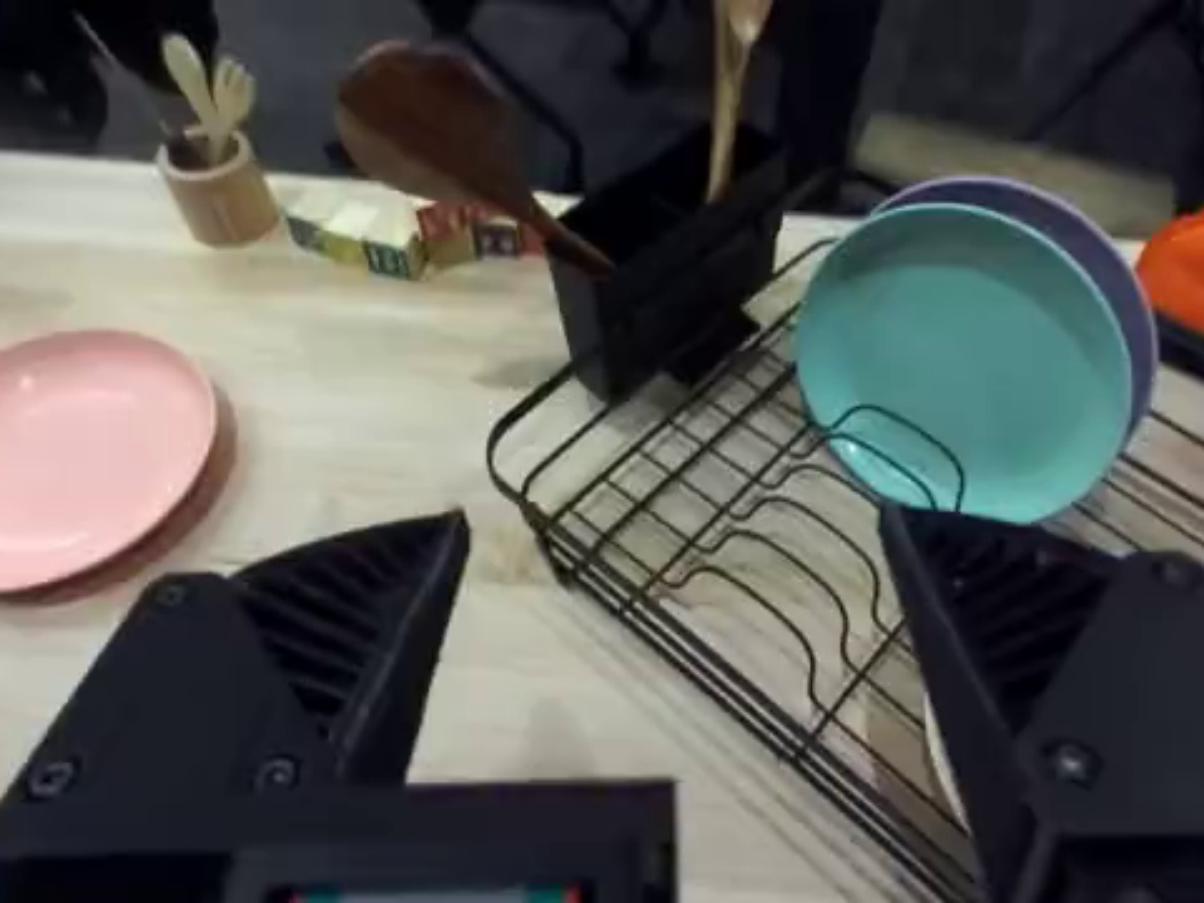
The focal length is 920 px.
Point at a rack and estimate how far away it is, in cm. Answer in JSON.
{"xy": [696, 512], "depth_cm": 51.0}
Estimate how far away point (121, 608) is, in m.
0.472
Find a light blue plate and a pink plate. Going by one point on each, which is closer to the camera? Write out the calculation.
Light blue plate: at (959, 339), depth ~ 47.2 cm
Pink plate: at (43, 455), depth ~ 52.4 cm
Depths: 47.2 < 52.4
Closer: light blue plate
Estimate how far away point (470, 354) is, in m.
0.578
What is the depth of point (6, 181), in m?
0.662
